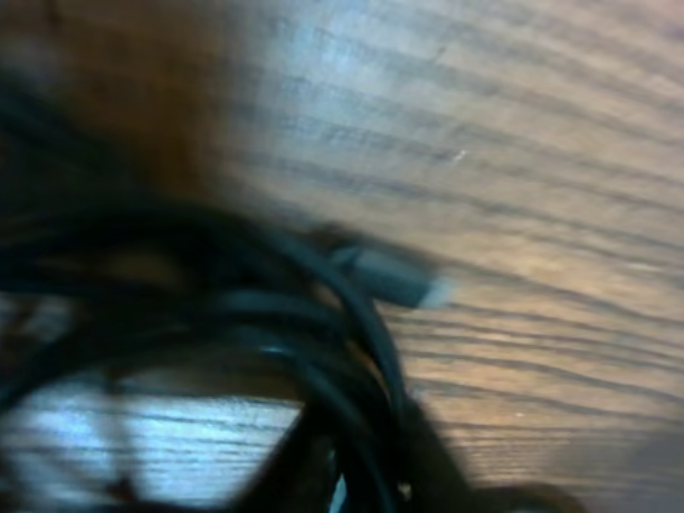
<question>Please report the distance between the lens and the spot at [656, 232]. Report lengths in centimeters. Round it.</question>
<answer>11 centimeters.</answer>
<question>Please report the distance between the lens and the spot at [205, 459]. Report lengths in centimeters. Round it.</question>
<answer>10 centimeters.</answer>
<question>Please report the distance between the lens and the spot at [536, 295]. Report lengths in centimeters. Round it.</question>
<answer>11 centimeters.</answer>
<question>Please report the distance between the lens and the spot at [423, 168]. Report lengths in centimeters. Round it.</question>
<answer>9 centimeters.</answer>
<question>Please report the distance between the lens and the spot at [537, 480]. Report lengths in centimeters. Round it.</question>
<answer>14 centimeters.</answer>
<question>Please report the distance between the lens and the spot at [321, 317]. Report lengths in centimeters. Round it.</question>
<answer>9 centimeters.</answer>
